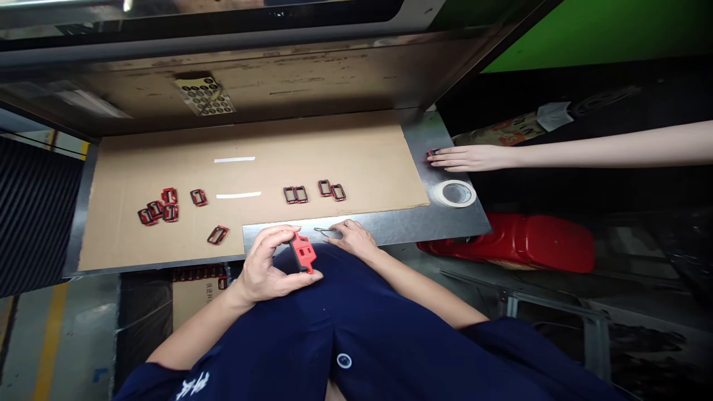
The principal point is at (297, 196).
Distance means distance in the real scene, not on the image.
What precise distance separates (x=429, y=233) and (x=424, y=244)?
919mm

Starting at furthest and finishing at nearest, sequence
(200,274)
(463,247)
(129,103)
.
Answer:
(463,247) → (200,274) → (129,103)

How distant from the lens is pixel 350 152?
54.9cm

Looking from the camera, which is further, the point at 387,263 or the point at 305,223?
the point at 305,223

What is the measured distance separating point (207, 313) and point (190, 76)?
0.59m

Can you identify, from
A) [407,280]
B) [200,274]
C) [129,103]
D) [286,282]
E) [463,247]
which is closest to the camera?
[286,282]

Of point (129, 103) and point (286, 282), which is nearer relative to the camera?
point (286, 282)

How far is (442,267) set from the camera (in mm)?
1290

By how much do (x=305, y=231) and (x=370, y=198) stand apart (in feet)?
0.75

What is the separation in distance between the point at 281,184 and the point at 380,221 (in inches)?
12.67

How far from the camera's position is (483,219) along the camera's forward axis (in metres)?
0.51

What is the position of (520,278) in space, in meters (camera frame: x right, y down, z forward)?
(1.730, 0.841, 1.365)

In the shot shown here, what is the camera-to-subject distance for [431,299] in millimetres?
305

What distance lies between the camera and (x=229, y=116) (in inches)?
21.46

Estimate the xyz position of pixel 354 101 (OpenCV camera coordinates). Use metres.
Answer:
(0.171, -0.383, 0.534)

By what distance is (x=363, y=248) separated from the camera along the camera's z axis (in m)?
0.40

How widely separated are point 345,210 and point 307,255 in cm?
33.7

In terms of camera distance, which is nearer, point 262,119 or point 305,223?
point 305,223

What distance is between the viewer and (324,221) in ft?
1.67

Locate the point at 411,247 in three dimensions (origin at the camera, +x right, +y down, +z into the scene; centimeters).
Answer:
(81.3, 48.0, 126.0)

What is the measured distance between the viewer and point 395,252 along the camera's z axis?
125.6 cm

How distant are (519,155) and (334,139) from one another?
0.44 m

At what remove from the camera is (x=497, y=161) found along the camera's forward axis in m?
0.42
